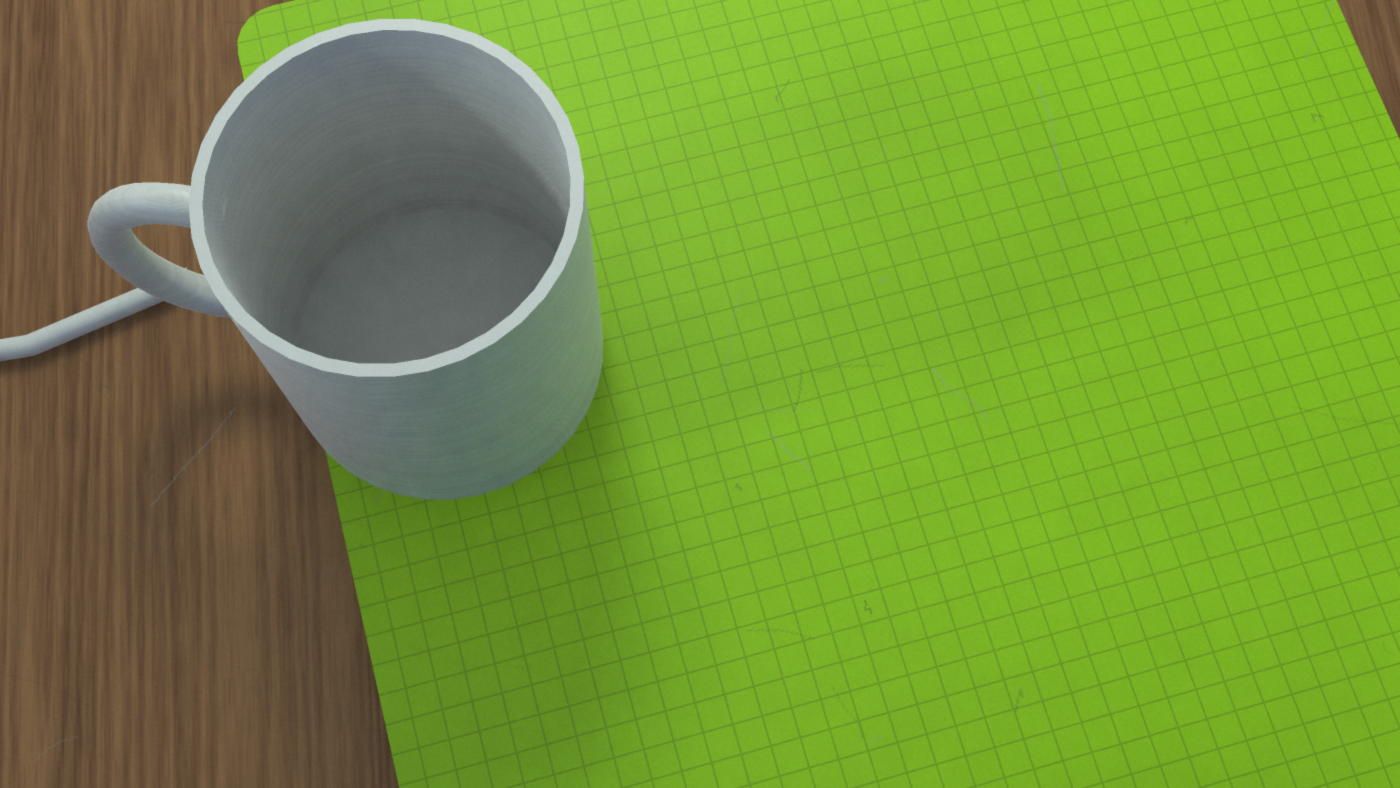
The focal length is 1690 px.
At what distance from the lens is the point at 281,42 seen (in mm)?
507

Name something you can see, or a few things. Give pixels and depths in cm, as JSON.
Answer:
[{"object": "mug", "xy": [392, 252], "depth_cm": 48.2}]

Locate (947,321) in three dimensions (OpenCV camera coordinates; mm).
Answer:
(70, -21, 481)

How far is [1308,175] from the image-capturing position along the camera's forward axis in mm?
497

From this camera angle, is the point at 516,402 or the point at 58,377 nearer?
the point at 516,402

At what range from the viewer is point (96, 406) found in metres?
0.473

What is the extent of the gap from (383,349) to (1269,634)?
0.832ft

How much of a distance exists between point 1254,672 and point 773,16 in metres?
0.234

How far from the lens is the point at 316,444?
1.541ft

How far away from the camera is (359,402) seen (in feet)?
1.261

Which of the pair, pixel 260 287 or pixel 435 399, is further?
pixel 260 287

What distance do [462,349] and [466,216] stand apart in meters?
0.126

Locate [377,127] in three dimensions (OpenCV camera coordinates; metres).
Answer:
(-0.083, -0.068, 0.435)

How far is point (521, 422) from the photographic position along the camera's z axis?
425mm

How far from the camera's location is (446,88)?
417 mm

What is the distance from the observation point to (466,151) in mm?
449

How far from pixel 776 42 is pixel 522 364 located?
0.546 ft

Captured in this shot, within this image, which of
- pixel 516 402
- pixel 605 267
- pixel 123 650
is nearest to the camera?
pixel 516 402
